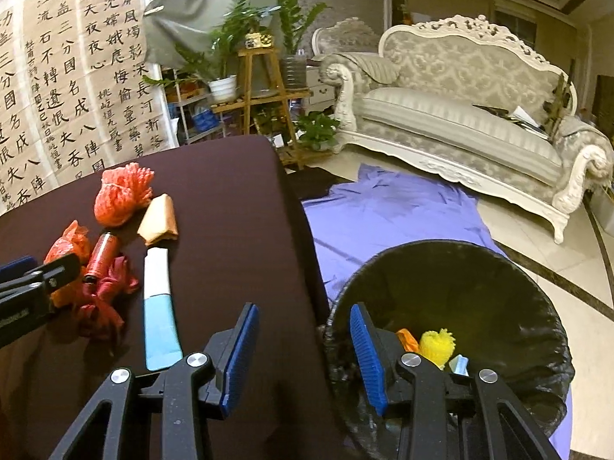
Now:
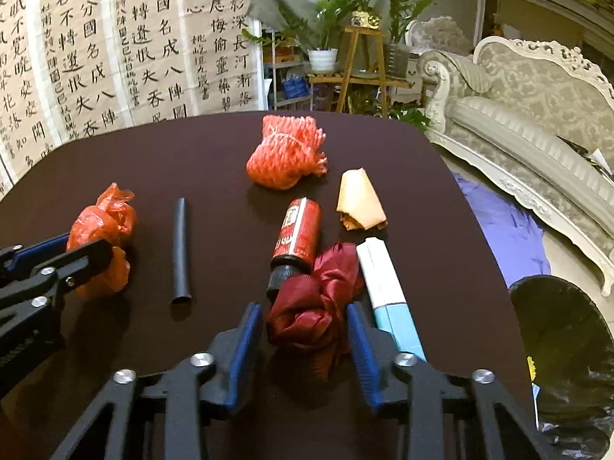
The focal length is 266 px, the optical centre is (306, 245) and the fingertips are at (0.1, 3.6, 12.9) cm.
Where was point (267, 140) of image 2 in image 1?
[100, 191]
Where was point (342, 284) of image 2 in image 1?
[110, 285]
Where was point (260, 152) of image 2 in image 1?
[97, 201]
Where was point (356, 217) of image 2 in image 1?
[143, 235]
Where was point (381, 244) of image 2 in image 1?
[163, 251]
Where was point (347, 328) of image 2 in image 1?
[123, 316]
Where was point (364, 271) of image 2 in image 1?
[144, 274]
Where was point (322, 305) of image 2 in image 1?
[94, 299]
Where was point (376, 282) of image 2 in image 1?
[148, 281]
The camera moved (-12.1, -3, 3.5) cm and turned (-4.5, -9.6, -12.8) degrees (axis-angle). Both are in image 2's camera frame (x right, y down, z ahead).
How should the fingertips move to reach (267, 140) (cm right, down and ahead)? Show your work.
Match in image 1: (100, 191)
Lens distortion: too large to triangulate
Depth: about 19.4 cm
Right of the camera: about -3.0 cm
Down from the camera: about -8.1 cm
From the fingertips = (right, down, depth) - fingertips = (-3.0, -8.1, 19.4) - (0.1, 3.6, 12.9) = (-3.1, -11.7, 6.5) cm
Is that point where the fingertips would close? no
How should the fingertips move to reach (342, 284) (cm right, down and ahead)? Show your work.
Match in image 1: (110, 285)
Lens distortion: too large to triangulate
Depth: about 12.6 cm
Right of the camera = (x - centre x) * depth / focal length = (342 - 306) * 12.6 / 266 = 1.7 cm
Down from the camera = (y - centre y) * depth / focal length = (284 - 245) * 12.6 / 266 = 1.8 cm
From the fingertips = (right, down, depth) - fingertips = (1.7, 1.8, 12.6) - (0.1, 3.6, 12.9) = (1.6, -1.8, -0.3) cm
Is that point where the fingertips would close? maybe
